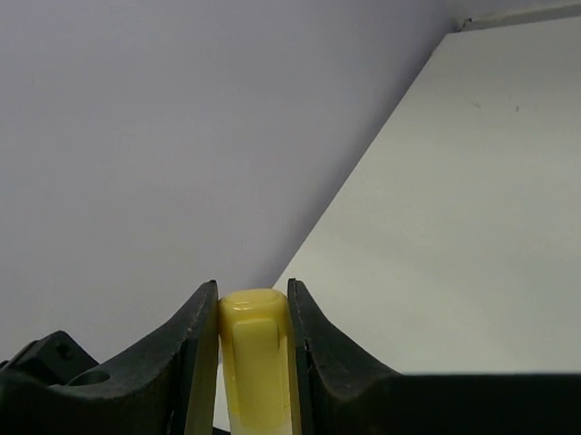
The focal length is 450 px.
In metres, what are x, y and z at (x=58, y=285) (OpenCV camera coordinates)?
(-0.257, 0.075, 0.482)

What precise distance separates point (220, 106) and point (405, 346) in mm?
338

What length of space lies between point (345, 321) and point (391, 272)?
74mm

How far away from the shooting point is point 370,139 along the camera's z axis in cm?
66.3

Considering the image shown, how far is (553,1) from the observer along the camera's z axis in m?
0.595

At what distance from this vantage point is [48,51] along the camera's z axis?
1.414ft

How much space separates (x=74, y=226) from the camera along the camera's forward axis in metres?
0.478

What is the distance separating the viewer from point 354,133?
64.7 centimetres

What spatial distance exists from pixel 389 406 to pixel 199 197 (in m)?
0.529

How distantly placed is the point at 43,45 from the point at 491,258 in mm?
473

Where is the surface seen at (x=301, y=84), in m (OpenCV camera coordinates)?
(0.014, -0.171, 0.586)

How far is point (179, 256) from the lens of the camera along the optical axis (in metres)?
0.549

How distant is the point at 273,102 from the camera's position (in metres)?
0.571

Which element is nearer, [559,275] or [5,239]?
[559,275]

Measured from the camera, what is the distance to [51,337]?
17.3 centimetres

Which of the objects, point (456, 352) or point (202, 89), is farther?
point (202, 89)

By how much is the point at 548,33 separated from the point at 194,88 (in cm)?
42.1

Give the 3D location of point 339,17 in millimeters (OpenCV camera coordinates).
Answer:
(63, -259, 592)

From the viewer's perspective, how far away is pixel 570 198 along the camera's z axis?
40.9cm

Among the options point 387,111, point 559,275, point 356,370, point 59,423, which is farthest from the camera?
point 387,111

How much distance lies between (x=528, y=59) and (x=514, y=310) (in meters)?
0.322

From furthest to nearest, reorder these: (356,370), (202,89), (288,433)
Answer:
(202,89) → (288,433) → (356,370)

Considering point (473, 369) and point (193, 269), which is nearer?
point (473, 369)
